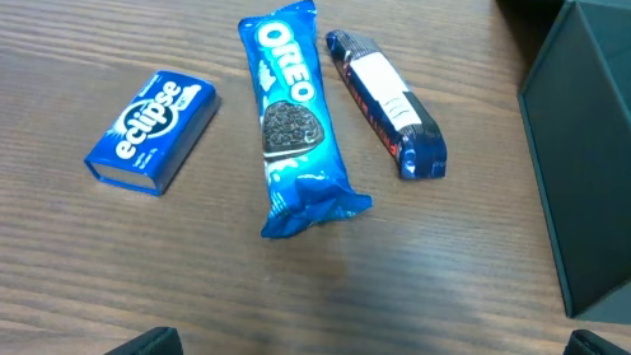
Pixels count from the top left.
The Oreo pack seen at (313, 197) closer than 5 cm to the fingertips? no
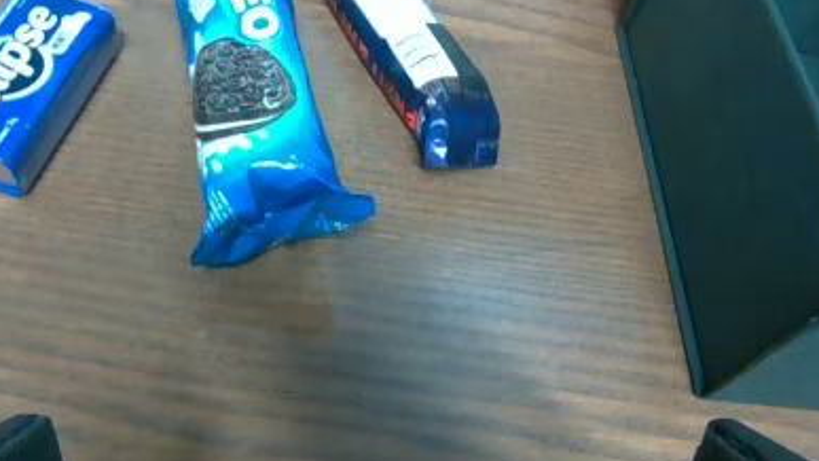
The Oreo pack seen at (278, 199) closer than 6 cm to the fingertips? no
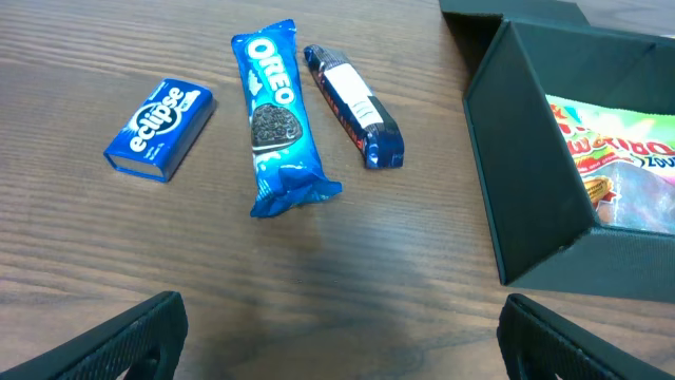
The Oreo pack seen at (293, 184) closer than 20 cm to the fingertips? yes
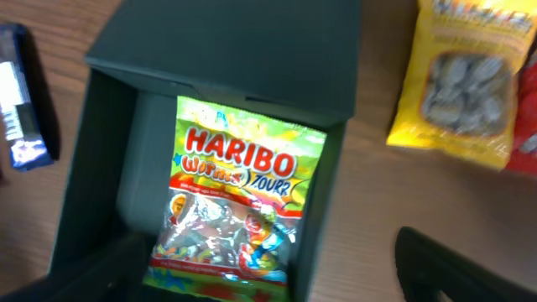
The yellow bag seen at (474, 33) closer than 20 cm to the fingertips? no
